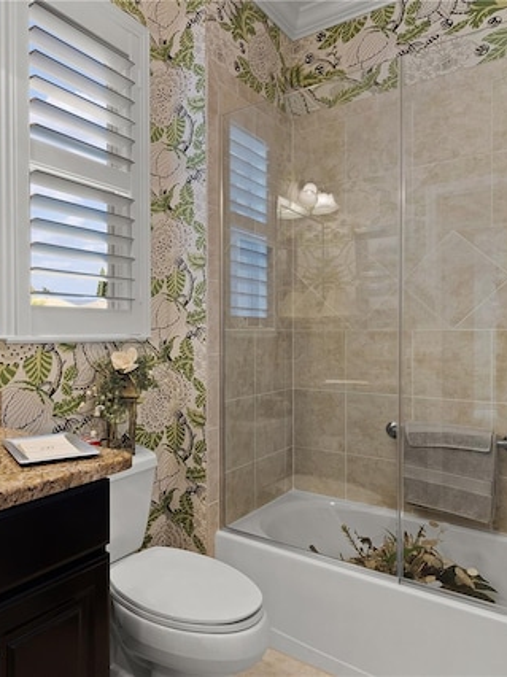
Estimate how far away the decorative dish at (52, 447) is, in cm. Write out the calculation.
Edge pixels: (10, 455), (94, 446)
Physical span ≈ 19.8 cm
Span in pixels = sqrt((94 - 10)^2 + (455 - 446)^2) = 84 px
Focal length ≈ 520 px
Depth = focal length * physical span / span in pixels = 520 * 19.8 / 84 = 122.6 cm
